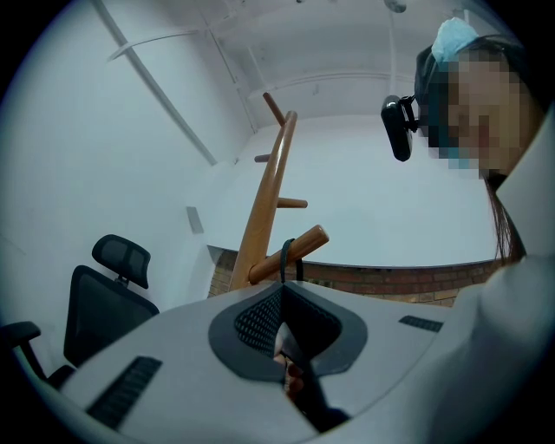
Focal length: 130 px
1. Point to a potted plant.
no potted plant in view
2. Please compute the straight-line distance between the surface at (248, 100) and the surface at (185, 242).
69.5 inches
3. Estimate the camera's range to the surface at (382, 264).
20.9 inches
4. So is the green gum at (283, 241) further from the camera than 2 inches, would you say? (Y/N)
no green gum in view
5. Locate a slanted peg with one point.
(313, 239)
